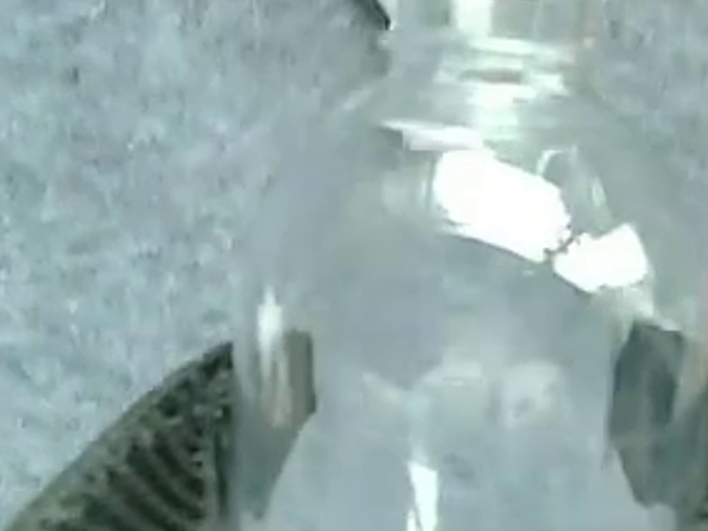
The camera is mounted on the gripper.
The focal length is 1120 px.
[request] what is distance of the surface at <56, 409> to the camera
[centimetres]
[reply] I'd say 30.0 cm.
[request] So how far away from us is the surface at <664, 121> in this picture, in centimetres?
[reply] Somewhere near 28.2 cm.
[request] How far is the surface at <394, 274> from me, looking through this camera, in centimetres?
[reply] The depth is 11.8 cm.
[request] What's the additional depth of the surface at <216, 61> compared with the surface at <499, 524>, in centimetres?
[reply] The gap is 16.9 cm.
